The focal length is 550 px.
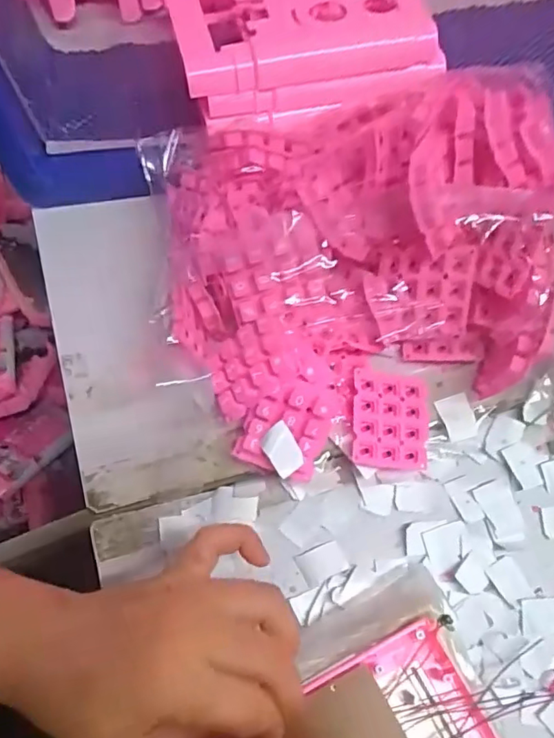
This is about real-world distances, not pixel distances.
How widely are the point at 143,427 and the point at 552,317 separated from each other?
9.83 inches

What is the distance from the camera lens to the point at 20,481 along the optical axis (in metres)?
0.657

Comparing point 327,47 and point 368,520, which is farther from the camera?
point 327,47

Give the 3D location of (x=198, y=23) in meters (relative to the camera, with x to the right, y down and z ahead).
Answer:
(-0.058, -0.250, 0.468)

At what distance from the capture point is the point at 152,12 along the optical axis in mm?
498

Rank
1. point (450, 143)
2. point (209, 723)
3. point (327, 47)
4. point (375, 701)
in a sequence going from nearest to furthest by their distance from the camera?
point (209, 723), point (375, 701), point (450, 143), point (327, 47)

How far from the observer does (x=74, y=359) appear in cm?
38.1

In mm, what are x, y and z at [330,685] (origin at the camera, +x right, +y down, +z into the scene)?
(28, 168, 264)

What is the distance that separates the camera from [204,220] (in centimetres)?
33.5

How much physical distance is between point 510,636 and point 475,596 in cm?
2.9

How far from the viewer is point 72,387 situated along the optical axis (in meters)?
0.373

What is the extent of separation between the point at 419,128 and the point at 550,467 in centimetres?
21.5

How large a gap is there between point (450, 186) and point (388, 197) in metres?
0.034

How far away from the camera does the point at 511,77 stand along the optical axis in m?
0.353

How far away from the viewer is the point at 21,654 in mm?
218

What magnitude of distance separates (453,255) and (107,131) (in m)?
0.272

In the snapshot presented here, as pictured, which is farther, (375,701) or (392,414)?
(392,414)

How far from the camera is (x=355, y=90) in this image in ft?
1.315

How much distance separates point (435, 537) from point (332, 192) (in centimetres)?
22.0

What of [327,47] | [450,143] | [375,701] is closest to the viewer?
[375,701]

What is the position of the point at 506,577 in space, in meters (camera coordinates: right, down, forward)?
(0.141, 0.130, 0.318)

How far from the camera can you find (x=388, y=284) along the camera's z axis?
364 millimetres

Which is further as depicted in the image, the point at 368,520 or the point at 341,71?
the point at 341,71
